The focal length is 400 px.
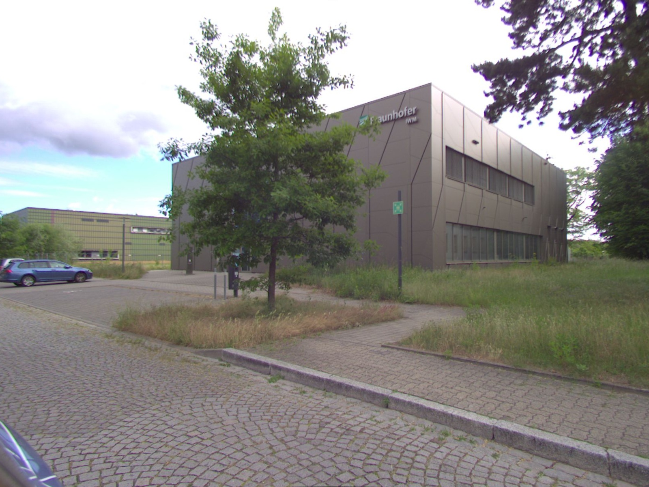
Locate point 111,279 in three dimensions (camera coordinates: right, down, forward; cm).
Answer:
(-1494, 247, 2893)

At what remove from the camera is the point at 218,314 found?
11.0m

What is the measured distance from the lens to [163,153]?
8.37 metres

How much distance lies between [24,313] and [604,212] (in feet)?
174

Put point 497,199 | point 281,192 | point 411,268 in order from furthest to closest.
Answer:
1. point 497,199
2. point 411,268
3. point 281,192

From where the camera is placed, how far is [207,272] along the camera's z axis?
3428 centimetres

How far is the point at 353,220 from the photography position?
28.4 ft

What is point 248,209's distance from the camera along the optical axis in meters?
10.3

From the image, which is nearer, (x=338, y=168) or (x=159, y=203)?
(x=159, y=203)

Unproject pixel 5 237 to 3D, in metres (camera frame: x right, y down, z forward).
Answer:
(-23.81, -0.45, 30.87)

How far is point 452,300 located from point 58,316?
1167 centimetres

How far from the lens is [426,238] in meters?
20.5

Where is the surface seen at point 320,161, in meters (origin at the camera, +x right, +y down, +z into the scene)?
(-0.08, -1.81, 9.21)

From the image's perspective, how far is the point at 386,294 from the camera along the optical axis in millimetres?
13338

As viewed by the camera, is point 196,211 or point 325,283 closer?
point 196,211

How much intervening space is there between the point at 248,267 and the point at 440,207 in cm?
1415

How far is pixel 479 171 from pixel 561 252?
823 inches

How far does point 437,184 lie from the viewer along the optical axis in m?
20.8

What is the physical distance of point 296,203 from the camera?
768cm

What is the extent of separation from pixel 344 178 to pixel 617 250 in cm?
4519

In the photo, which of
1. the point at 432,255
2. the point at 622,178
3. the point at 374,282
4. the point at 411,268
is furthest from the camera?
the point at 622,178

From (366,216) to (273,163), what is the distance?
7.47 feet

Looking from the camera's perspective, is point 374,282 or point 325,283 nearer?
point 374,282
